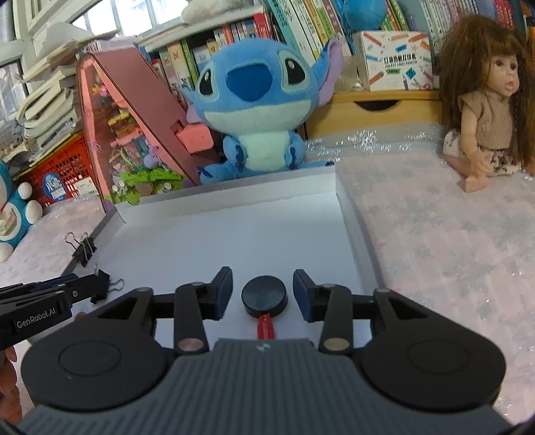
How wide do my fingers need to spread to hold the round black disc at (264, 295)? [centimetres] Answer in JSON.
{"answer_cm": 3.4}
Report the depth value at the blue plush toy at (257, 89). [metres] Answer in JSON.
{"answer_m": 0.235}
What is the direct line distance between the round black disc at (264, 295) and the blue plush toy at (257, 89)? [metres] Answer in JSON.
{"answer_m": 0.196}
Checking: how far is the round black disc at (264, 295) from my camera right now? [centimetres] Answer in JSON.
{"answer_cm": 17.5}
